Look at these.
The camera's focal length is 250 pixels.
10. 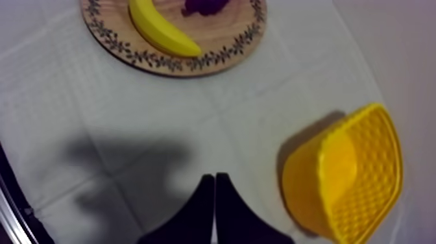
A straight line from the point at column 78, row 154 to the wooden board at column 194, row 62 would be 19.5 centimeters long.
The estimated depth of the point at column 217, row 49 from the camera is 35.4 centimeters.
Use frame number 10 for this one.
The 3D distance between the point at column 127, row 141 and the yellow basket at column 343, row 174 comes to 37.7 centimeters.
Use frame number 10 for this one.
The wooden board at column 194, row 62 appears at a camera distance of 33.6 centimeters.
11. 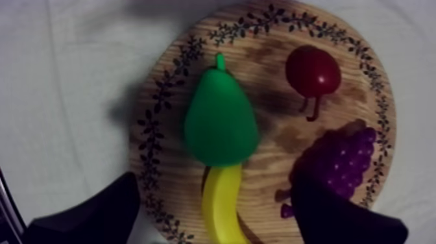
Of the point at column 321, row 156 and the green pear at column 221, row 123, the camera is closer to the green pear at column 221, row 123.
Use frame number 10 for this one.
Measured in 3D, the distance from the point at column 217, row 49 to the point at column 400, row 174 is 38.2 centimeters.
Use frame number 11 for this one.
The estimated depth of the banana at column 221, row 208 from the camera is 21.5 centimeters.
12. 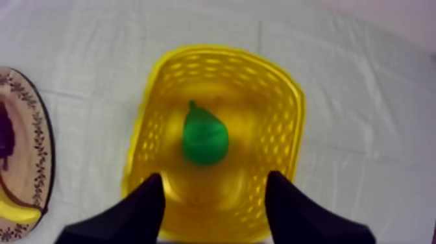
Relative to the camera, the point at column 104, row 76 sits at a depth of 34.0 centimeters.
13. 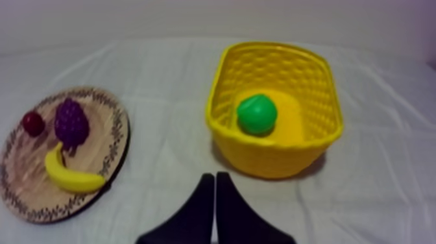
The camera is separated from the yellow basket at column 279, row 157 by 29.9 centimeters.
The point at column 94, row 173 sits 35.4 centimeters from the camera.
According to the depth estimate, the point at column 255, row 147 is 28.7 centimeters from the camera.
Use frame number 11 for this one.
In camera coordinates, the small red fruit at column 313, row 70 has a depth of 20.2 centimeters.
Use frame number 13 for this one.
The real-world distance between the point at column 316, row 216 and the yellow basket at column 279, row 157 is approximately 11.5 centimeters.
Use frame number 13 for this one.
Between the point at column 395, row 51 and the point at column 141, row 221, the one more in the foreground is the point at column 141, row 221.
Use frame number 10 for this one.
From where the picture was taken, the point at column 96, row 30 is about 28.9 centimeters away.
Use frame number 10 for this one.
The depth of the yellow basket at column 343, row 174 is 43.1 centimeters.
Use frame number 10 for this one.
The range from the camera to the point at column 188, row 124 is 33.2 centimeters.
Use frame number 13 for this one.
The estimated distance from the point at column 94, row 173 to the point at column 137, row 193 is 8.1 centimeters.
